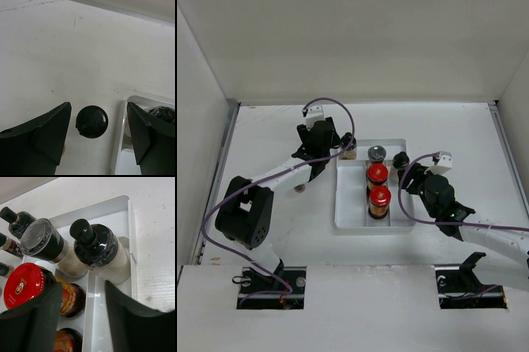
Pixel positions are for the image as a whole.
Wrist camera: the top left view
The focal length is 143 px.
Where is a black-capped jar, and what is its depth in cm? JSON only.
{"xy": [92, 121], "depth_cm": 17.9}
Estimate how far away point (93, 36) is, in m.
0.340
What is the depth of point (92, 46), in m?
0.331
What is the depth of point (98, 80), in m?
0.307
